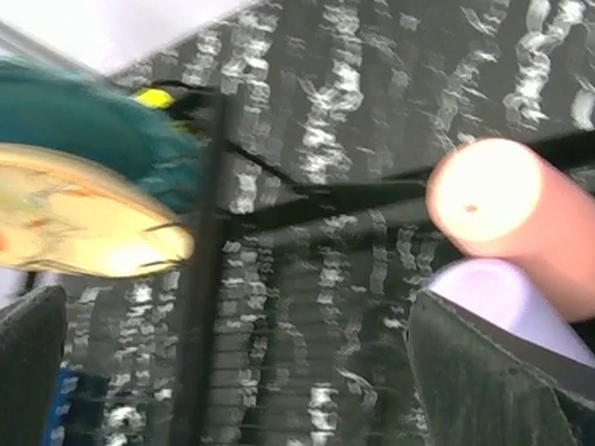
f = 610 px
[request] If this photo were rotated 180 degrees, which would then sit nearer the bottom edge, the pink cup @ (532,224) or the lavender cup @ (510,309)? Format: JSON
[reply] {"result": "the pink cup"}
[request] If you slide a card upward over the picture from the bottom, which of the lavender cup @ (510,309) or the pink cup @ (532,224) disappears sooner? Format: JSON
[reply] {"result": "the lavender cup"}
